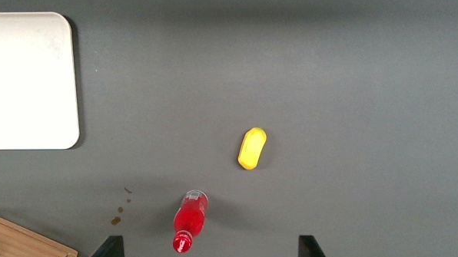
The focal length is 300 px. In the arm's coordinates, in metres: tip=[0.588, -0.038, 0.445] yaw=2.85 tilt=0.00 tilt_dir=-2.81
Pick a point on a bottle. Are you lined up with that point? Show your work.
Bottle: pixel (189, 218)
Spot straight below the gripper: (222, 137)
Offset right in the picture ~ -0.058 m
Offset up in the picture ~ -0.124 m
Picture right, in the arm's axes = (cos(yaw), sin(yaw)) = (cos(2.85), sin(2.85)) = (-0.958, 0.287)
Picture up, in the arm's axes = (-sin(yaw), cos(yaw)) = (-0.287, -0.958)
Move = offset right * picture right + offset up * picture up = -0.058 * (-0.958, 0.287) + (-0.124) * (-0.287, -0.958) = (0.091, 0.102) m
Goal = tip + move = (0.588, -0.038) + (0.091, 0.102) = (0.679, 0.064) m
Length of the move = sqrt(0.091**2 + 0.102**2) = 0.137 m
Lined up (within 0.02 m)? 0.137 >= 0.02, so no
